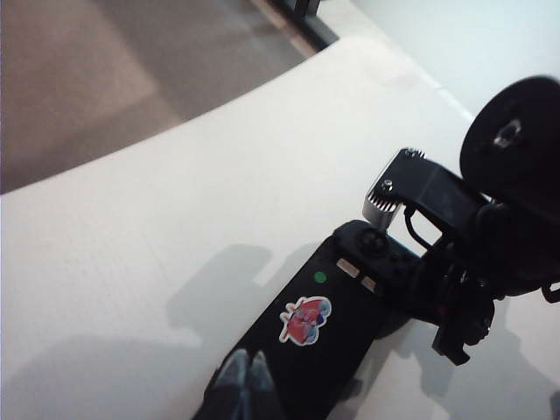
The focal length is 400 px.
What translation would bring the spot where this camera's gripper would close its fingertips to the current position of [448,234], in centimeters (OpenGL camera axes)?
(11.6, 2.3, -17.0)

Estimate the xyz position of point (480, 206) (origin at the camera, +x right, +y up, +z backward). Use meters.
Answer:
(0.127, 0.003, -0.262)

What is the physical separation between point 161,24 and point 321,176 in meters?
1.515

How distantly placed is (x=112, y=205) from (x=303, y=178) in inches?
7.41

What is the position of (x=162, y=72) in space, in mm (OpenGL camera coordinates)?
(-472, 525, -1506)

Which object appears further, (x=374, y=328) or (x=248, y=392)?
(x=374, y=328)

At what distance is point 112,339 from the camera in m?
0.303

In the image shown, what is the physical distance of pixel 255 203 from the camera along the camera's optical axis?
15.54 inches

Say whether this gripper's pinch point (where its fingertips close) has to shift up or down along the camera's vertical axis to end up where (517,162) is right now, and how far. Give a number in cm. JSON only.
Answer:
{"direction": "up", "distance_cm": 6.1}

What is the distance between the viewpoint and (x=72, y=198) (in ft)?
1.159

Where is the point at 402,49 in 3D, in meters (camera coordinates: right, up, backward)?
(0.410, 0.574, -1.415)

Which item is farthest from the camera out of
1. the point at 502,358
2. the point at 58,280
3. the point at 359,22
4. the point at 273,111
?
the point at 359,22

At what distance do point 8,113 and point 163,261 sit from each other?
1.260m

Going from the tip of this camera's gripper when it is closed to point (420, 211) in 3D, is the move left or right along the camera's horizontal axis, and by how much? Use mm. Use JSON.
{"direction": "right", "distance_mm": 98}

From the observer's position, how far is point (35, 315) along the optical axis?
0.984ft

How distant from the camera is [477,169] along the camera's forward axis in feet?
0.691

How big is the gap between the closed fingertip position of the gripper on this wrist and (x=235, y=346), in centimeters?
20.7

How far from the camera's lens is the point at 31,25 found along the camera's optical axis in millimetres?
1480

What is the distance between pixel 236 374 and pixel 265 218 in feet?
0.975

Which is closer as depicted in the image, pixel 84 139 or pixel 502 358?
pixel 502 358

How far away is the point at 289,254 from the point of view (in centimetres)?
37.4

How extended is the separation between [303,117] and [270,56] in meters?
1.344

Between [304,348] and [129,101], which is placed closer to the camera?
[304,348]

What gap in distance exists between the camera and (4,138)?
121.9cm

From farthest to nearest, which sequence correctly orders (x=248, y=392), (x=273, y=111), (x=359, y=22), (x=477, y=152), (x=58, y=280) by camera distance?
1. (x=359, y=22)
2. (x=273, y=111)
3. (x=58, y=280)
4. (x=477, y=152)
5. (x=248, y=392)

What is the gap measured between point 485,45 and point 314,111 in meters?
0.950

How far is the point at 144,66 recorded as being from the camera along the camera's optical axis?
1.499 metres
